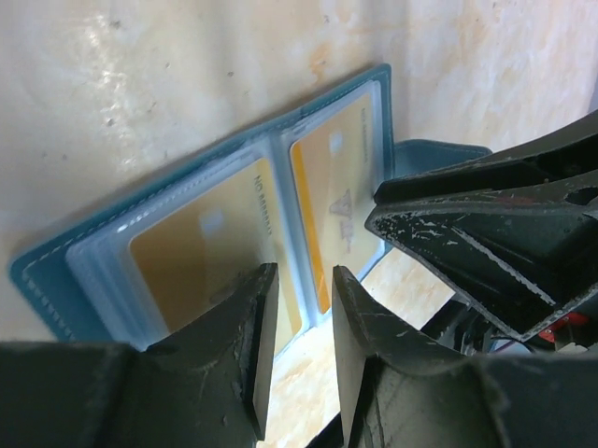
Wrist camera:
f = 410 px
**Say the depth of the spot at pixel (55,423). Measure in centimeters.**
Around 3.0 centimeters.

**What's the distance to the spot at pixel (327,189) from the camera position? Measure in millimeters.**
Depth: 163 millimeters.

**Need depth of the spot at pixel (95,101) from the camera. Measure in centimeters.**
Close to 10.0 centimeters.

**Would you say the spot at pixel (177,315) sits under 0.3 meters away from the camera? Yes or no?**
yes

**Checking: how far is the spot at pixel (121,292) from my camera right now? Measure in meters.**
Close to 0.110 meters.

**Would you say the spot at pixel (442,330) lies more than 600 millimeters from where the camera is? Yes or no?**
no

